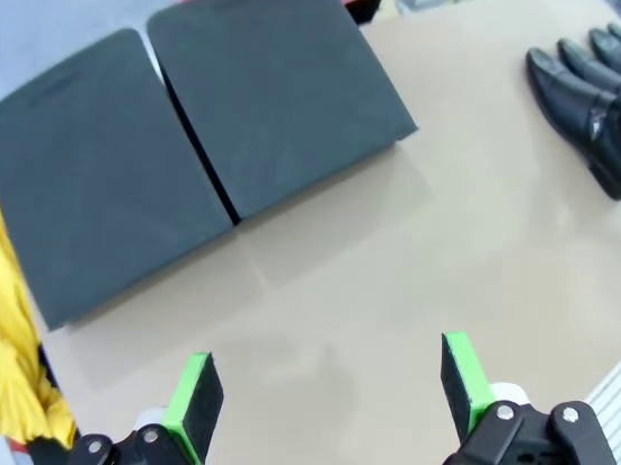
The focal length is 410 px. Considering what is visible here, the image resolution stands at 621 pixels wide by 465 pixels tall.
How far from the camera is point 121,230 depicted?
359 millimetres

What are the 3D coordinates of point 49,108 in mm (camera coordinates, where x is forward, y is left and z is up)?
(350, 271, 128)

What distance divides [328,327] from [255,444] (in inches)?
5.68

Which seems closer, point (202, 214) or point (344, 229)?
point (202, 214)

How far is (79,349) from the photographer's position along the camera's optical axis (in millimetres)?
386

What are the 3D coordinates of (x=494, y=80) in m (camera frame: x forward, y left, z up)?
(0.534, -0.269, 0.226)

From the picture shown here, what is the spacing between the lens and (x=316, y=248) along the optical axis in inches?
17.30

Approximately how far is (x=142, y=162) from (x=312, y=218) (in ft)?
0.625

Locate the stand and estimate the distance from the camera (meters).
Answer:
(272, 90), 0.398 meters

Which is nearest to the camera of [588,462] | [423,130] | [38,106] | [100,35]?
[588,462]

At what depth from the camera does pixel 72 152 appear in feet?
1.159

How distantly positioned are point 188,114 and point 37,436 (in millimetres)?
852

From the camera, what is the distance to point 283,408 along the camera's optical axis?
38.7 centimetres

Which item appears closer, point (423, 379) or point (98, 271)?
point (98, 271)

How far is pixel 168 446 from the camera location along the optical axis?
8.9cm

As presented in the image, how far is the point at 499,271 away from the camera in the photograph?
1.462 feet

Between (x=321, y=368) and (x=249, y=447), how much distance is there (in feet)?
0.366

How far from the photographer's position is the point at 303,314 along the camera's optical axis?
41.7cm
